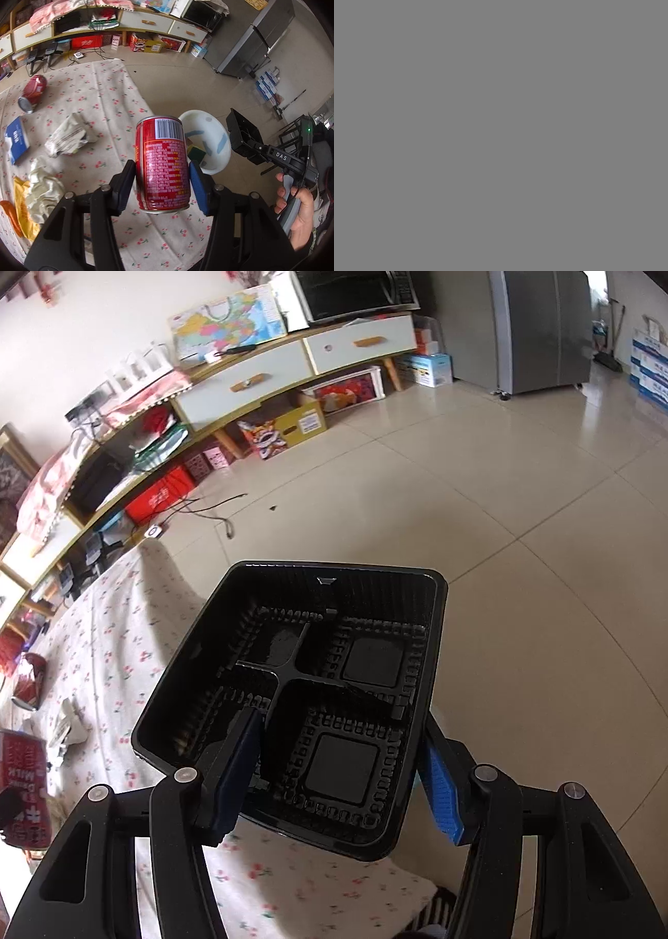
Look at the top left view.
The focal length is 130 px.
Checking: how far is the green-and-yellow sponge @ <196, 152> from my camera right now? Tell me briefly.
The depth of the green-and-yellow sponge @ <196, 152> is 43.6cm.
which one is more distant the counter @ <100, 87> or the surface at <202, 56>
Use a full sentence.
Of the counter @ <100, 87> and the surface at <202, 56>, the one farther from the camera is the surface at <202, 56>.
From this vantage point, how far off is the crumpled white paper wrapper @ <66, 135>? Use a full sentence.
From the viewpoint of this photo, the crumpled white paper wrapper @ <66, 135> is 17.5cm away.
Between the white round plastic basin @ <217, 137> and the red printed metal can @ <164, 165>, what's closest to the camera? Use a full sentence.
Of the white round plastic basin @ <217, 137> and the red printed metal can @ <164, 165>, the lower depth value goes to the red printed metal can.
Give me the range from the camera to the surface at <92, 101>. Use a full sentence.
The camera sees the surface at <92, 101> at a depth of 24.7cm.
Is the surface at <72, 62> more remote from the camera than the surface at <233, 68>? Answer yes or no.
No
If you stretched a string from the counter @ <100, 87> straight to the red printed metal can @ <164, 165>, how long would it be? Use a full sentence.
From the counter @ <100, 87> to the red printed metal can @ <164, 165> it is 26.1cm.
